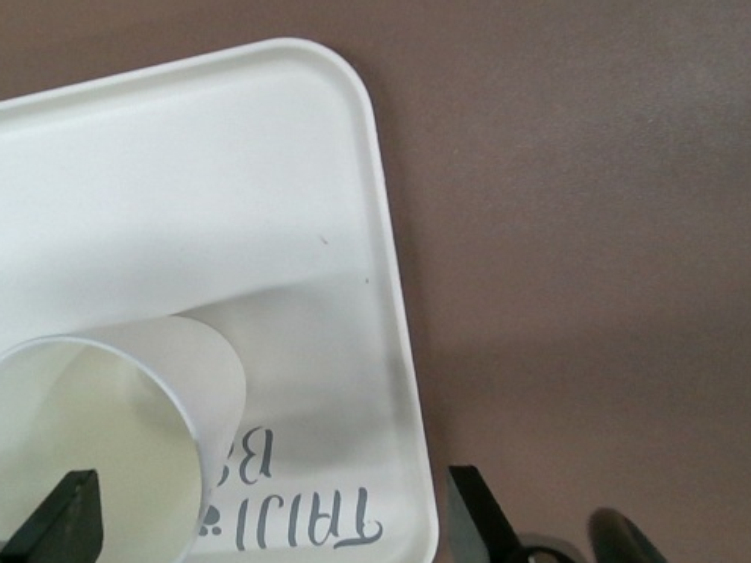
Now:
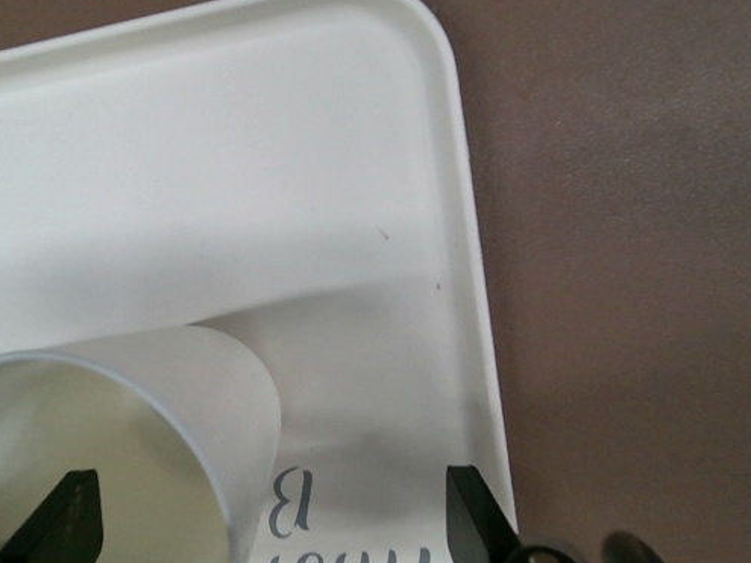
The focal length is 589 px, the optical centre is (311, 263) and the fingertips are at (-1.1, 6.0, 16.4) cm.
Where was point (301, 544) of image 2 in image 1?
[265, 488]
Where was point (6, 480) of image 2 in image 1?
[32, 435]
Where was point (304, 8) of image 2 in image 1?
[254, 64]
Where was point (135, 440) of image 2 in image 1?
[130, 409]
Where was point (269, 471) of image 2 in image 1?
[238, 430]
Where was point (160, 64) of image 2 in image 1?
[141, 107]
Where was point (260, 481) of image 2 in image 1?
[231, 438]
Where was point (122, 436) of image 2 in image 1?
[119, 405]
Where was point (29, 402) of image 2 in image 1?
[48, 378]
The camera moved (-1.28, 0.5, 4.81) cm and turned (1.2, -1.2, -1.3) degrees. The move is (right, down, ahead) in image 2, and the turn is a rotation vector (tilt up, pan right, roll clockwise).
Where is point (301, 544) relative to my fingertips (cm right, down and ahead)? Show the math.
Same point in image 1: (265, 488)
Lens distortion: small
Without the rotation = (265, 488) rotated by (-1.2, 1.2, 1.3) degrees = (272, 501)
Disparity in y = 501 - 544 = -43 px
Pixels from centre = 501 - 263 = 238 px
Depth = (focal length * move down - pixels from centre * move ahead) / disparity = (589 * 0.5 - 238 * 4.81) / (-43) = (294.5 - 1144.78) / (-43) = -850.28 / (-43) = 19.8 cm
Right of the camera = (x - centre x) * depth / focal length = (301 - 311) * 19.8 / 589 = -0.3 cm
Down from the camera = (y - centre y) * depth / focal length = (544 - 263) * 19.8 / 589 = 9.4 cm
From the fingertips = (right, down, depth) - fingertips = (-0.3, 9.4, 19.8) - (-1.1, 6.0, 16.4) = (0.8, 3.4, 3.4) cm
Between the fingers? no
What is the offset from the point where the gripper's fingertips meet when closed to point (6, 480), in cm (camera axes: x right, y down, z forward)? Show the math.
Same point in image 1: (32, 435)
Lens distortion: small
Without the rotation = (32, 435) rotated by (-1.2, 1.2, 1.3) degrees = (41, 440)
Disparity in y = 440 - 480 = -40 px
Pixels from centre = 440 - 263 = 177 px
Depth = (focal length * move down - pixels from centre * move ahead) / disparity = (589 * 0.5 - 177 * 4.81) / (-40) = (294.5 - 851.37) / (-40) = -556.87 / (-40) = 13.9 cm
Right of the camera = (x - centre x) * depth / focal length = (6 - 311) * 13.9 / 589 = -7.2 cm
Down from the camera = (y - centre y) * depth / focal length = (480 - 263) * 13.9 / 589 = 5.1 cm
From the fingertips = (right, down, depth) - fingertips = (-7.2, 5.1, 13.9) - (-1.1, 6.0, 16.4) = (-6.1, -0.9, -2.5) cm
Between the fingers? no
